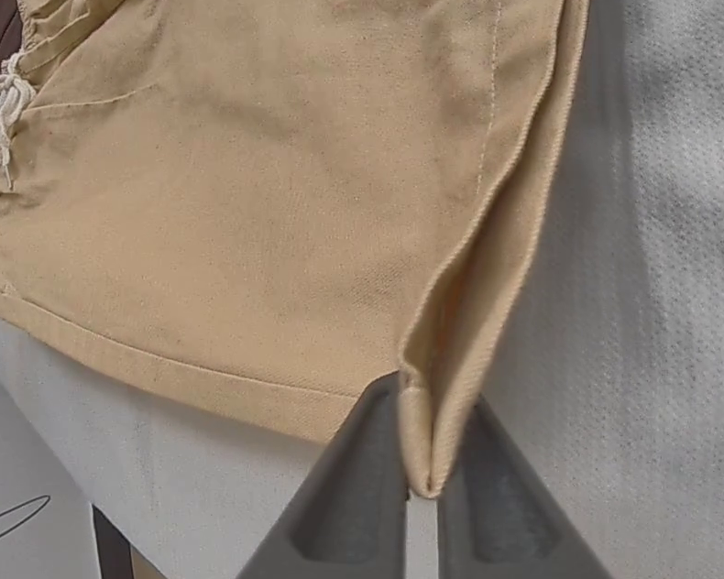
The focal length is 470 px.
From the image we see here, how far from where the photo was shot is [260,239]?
6.84 inches

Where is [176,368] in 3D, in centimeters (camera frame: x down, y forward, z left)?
(3.3, 18.9, 7.2)

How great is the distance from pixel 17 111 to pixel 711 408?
0.44m

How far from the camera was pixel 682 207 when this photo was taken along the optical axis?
0.10m

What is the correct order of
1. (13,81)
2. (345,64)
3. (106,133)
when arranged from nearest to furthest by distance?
(345,64) < (106,133) < (13,81)

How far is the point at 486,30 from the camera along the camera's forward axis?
11.2 cm

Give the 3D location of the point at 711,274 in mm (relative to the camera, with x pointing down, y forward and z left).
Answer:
(1, 93, -78)

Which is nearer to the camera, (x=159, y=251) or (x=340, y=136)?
(x=340, y=136)

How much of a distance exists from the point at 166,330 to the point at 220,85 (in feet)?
0.35

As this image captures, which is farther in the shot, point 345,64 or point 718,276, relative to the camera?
point 345,64

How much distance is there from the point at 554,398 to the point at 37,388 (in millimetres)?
441

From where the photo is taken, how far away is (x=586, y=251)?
0.11 meters

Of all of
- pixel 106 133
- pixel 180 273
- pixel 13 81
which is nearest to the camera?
pixel 180 273

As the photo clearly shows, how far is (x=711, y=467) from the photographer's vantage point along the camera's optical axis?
9.6 centimetres

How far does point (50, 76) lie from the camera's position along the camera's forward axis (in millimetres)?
311

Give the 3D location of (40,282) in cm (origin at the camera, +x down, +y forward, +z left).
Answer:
(0.7, 27.9, 20.0)

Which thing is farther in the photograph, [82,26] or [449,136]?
[82,26]

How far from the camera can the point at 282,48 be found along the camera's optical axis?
0.17 m

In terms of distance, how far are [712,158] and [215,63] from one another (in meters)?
0.20

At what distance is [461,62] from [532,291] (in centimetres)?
6.5

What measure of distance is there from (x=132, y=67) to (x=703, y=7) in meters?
0.28

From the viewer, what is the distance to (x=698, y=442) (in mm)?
98

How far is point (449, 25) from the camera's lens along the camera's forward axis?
120mm
